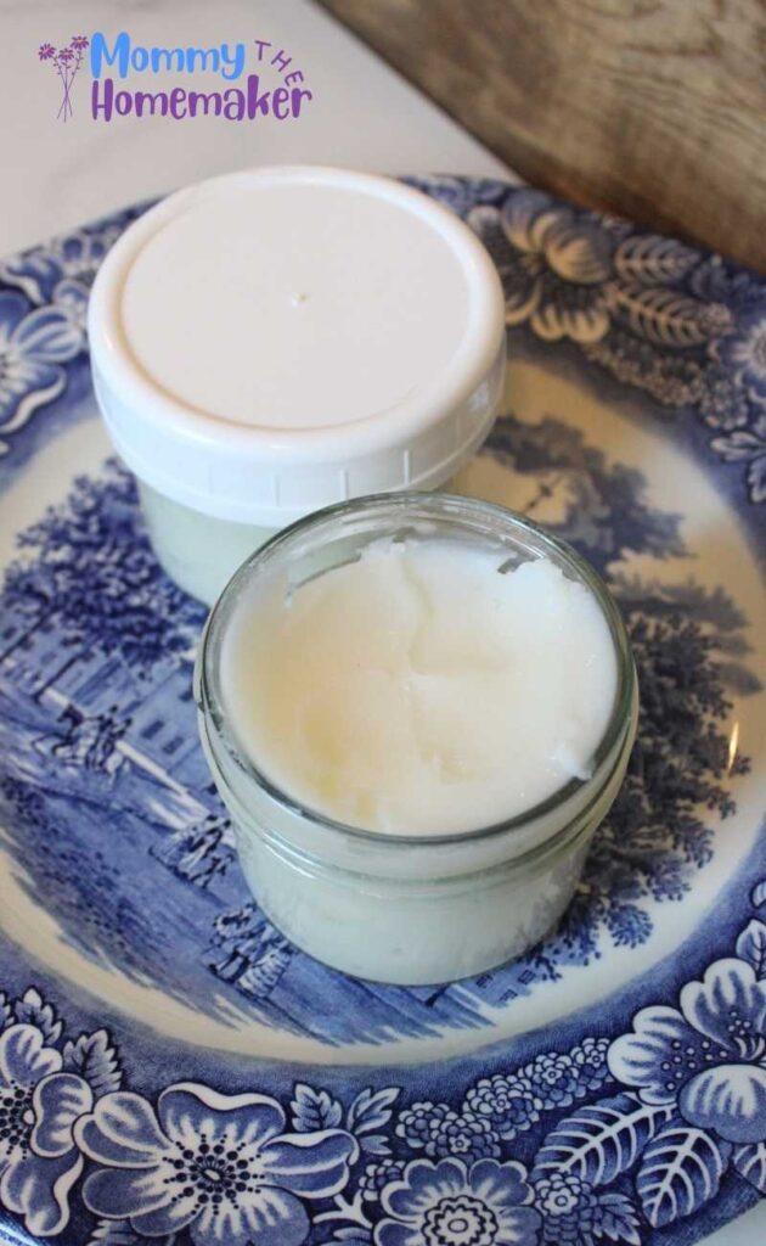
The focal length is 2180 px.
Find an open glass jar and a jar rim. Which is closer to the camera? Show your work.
Open glass jar: pixel (398, 871), depth ≈ 33.2 cm
Jar rim: pixel (422, 510), depth ≈ 36.7 cm
Compare the depths: 33.2 < 36.7
Answer: open glass jar
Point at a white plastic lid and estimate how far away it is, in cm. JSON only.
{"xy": [294, 342], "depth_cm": 38.8}
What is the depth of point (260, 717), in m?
0.342
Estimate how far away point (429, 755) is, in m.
0.339
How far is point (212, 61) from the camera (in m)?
0.534
